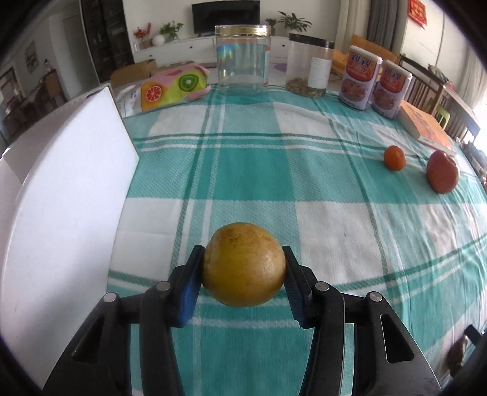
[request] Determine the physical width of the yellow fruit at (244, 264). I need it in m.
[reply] 0.044 m
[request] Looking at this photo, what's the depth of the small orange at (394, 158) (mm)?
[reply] 176 mm
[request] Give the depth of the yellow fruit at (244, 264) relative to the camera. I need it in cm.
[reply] 8.6 cm
